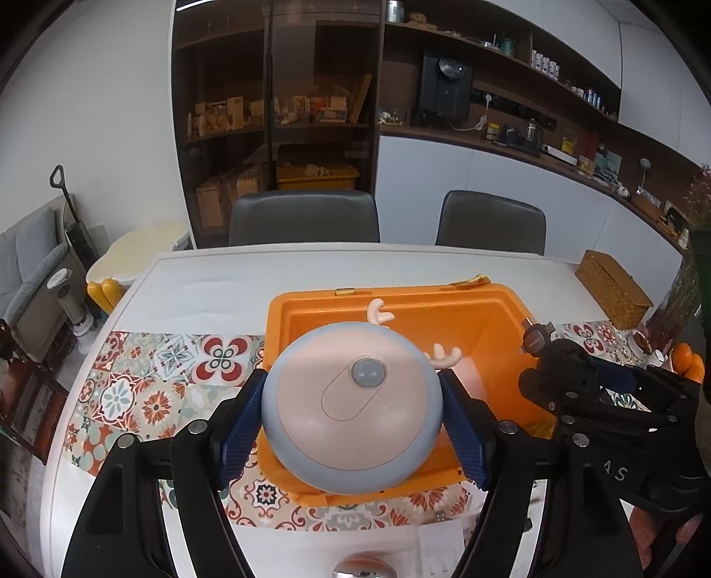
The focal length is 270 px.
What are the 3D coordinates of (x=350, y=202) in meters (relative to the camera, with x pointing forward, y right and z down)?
(0.638, -0.004, -0.243)

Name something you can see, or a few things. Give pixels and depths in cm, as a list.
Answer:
- orange bin (444, 302): 30.5 cm
- round pink-and-grey toy (353, 409): 8.2 cm

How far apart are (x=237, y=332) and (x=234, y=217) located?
1.127ft

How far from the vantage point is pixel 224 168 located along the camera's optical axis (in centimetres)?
113.4

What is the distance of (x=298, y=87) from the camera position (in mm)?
1001

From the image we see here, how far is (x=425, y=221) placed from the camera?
1102 mm

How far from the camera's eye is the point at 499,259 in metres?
0.659

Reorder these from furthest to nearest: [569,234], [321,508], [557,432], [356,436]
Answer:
[569,234]
[321,508]
[557,432]
[356,436]

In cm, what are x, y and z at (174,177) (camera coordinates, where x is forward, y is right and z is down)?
(118.6, -100.2, -70.4)

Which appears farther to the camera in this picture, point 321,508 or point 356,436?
point 321,508

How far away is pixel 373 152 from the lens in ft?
3.012

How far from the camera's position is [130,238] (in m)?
1.209

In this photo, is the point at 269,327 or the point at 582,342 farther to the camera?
the point at 582,342

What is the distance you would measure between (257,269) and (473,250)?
552 millimetres

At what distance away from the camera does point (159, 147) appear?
104.9 cm

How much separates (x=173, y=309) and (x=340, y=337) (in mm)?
499

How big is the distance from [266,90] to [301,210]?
2.094 feet

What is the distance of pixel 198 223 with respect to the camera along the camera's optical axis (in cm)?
113.4
